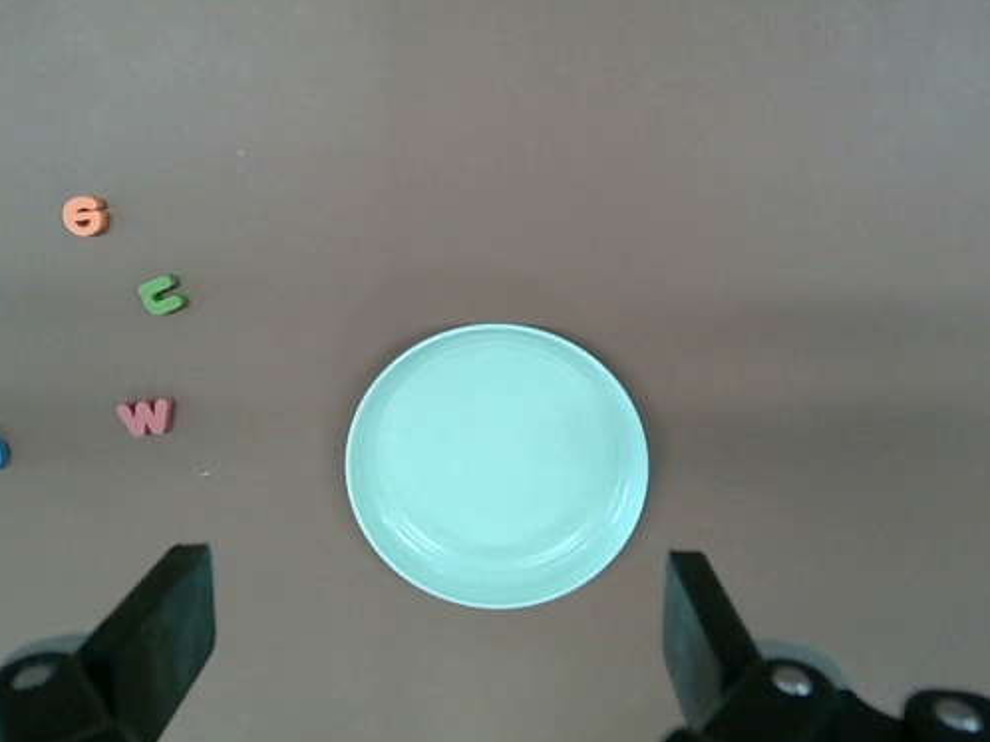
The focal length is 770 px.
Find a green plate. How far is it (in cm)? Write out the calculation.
Pixel: (495, 464)
Edge pixels: (344, 467), (649, 467)
Size in pixels = 649 - 344 = 305 px
Physical size ~ 20.0 cm
Distance from the camera = focal length * physical size / size in pixels = 770 * 20.0 / 305 = 50.5 cm
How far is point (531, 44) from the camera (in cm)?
47.6
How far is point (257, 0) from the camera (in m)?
0.477
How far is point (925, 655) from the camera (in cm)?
54.0
